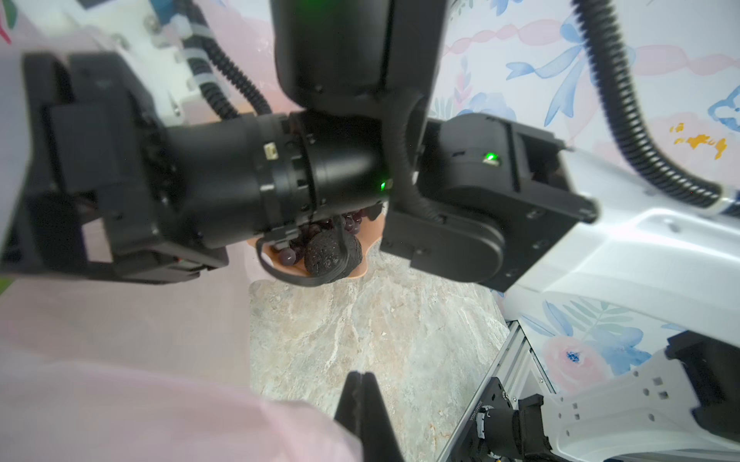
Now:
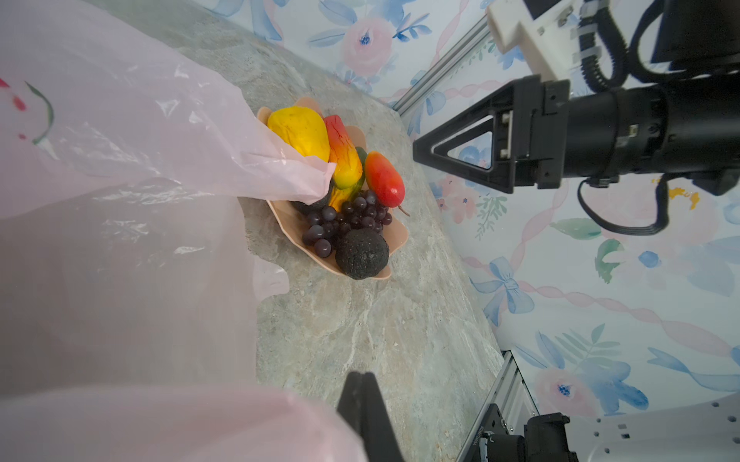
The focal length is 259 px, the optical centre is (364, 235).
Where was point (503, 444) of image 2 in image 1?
[499, 418]
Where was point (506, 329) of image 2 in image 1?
[512, 300]
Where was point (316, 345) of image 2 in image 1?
[295, 348]
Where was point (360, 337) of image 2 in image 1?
[344, 332]
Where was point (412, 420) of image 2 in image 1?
[402, 405]
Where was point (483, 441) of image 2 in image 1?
[480, 416]
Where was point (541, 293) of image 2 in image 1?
hidden
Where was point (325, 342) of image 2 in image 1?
[305, 343]
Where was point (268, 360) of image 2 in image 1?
[245, 370]
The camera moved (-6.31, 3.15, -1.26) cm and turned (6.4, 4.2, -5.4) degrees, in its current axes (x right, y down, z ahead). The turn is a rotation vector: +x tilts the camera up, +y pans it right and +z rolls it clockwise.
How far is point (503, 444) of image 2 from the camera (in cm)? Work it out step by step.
Match in image 1: (499, 418)
Lens distortion: small, but non-square pixels can throw off triangulation
Depth ≈ 41.7 cm
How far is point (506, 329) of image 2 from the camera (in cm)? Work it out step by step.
Match in image 1: (512, 300)
Lens distortion: small
With the camera's turn undone = (512, 300) rotated by (-6.4, -4.2, 5.4) degrees = (485, 342)
Shift in x = 485 − 506 = -21 px
Pixels from centre = 485 − 364 = 121 px
Depth = (focal length × move right − pixels from centre × move ahead) ÷ shift = (259 × (-6.31) − 121 × (-1.26)) ÷ (-21) = (-1634.29 − (-152.46)) ÷ (-21) = -1481.83 ÷ (-21) = 70.6 cm
